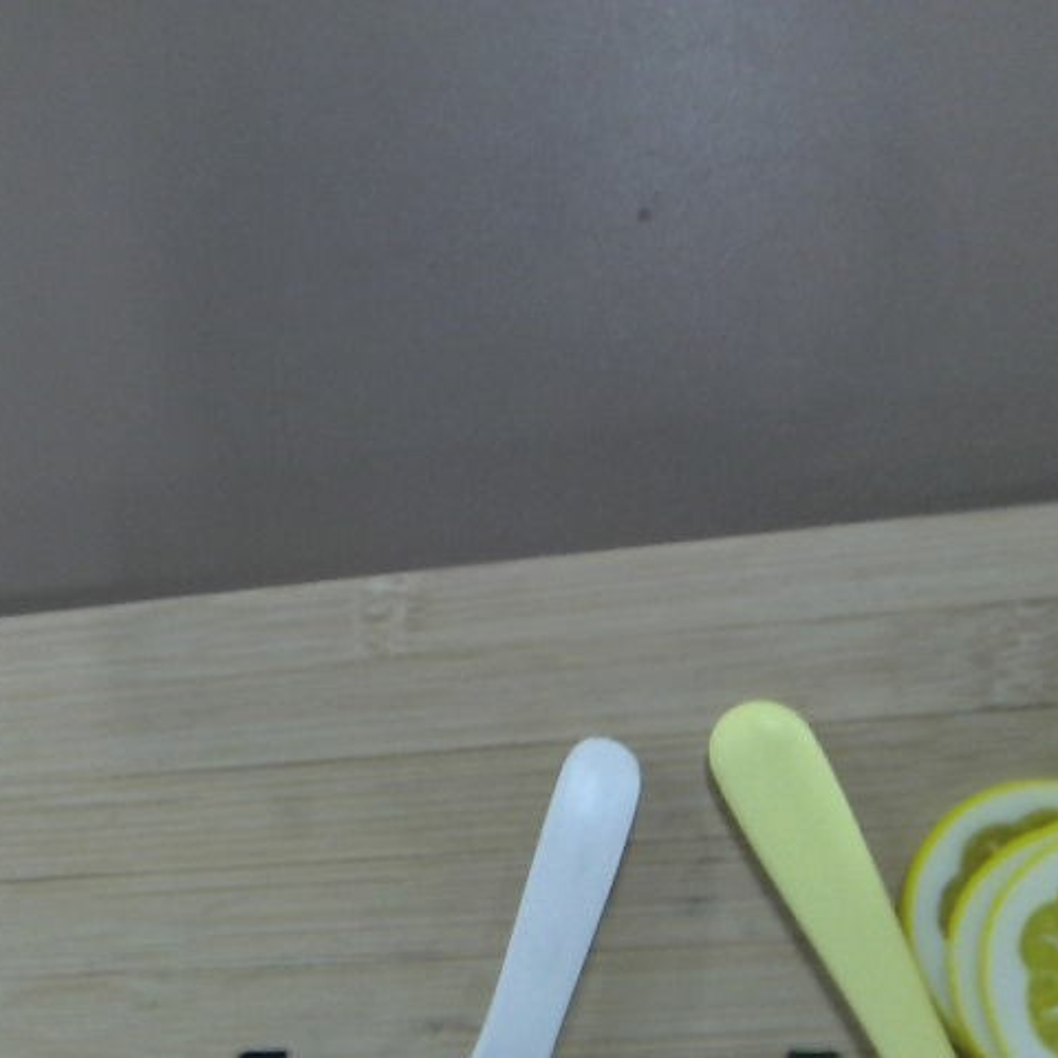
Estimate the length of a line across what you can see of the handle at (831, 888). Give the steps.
Actual span ≈ 1.9 cm
Endpoints: (790, 909), (877, 866)
Span in pixels = √((877 - 790)² + (909 - 866)²) = 97 px
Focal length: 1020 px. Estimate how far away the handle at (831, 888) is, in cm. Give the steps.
Distance = focal length × actual span / span in pixels = 1020 × 1.9 / 97 = 20.0 cm
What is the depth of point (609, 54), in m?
0.26
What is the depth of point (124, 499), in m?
0.27
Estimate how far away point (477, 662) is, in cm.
23.3
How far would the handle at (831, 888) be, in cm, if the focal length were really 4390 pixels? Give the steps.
Distance = focal length × actual span / span in pixels = 4390 × 1.9 / 97 = 86.0 cm
